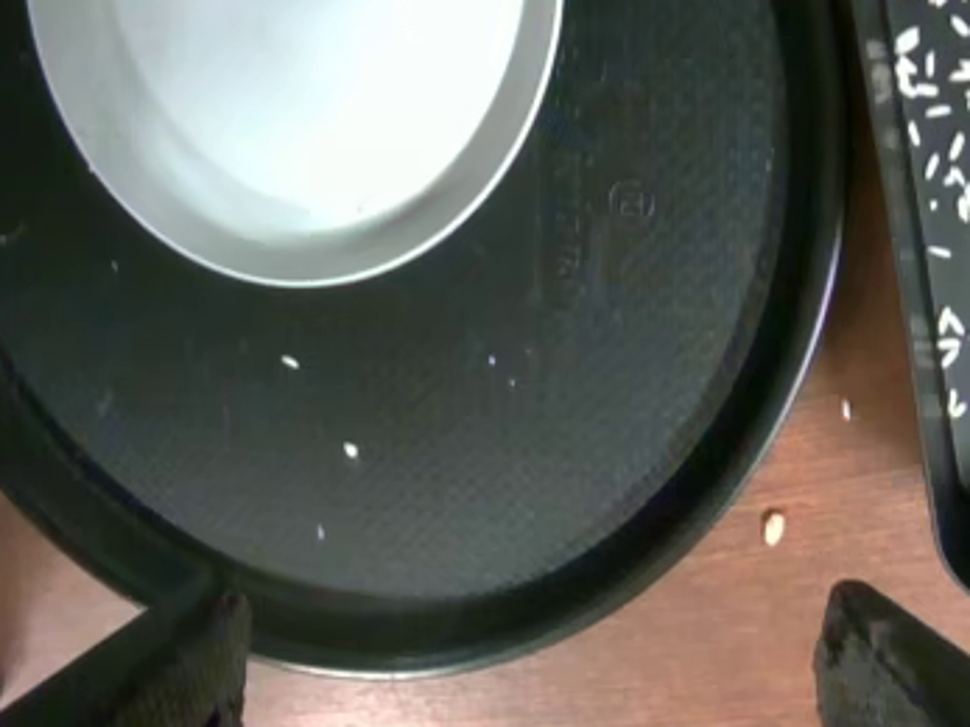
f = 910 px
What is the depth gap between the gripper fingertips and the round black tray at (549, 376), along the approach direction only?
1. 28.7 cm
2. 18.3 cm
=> 2
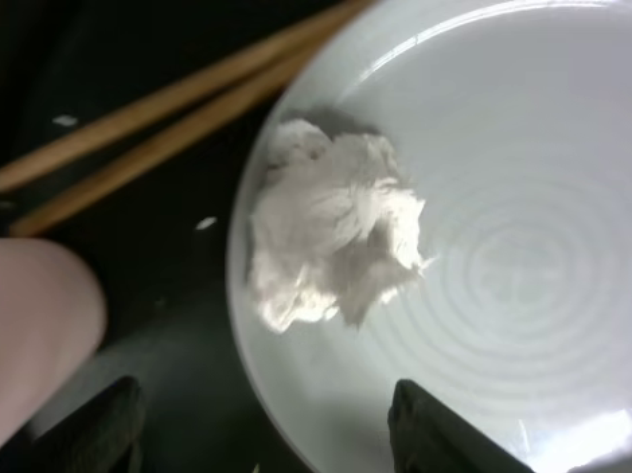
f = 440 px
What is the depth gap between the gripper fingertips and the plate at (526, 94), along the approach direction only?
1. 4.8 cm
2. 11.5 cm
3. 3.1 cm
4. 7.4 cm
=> 4
